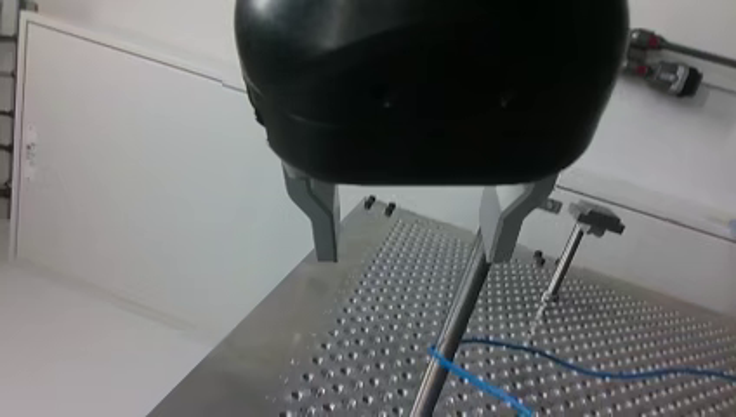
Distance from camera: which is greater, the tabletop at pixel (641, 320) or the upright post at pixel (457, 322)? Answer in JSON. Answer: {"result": "tabletop"}
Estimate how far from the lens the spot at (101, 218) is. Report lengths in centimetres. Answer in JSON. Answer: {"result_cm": 141}
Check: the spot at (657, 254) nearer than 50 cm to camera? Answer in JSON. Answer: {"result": false}
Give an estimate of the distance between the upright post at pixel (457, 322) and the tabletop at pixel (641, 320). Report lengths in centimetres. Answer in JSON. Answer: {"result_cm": 43}
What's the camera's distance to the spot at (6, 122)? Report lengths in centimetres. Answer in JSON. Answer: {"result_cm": 162}
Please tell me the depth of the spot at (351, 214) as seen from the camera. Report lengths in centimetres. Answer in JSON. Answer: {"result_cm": 66}
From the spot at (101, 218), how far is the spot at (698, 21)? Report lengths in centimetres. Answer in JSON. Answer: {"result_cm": 157}
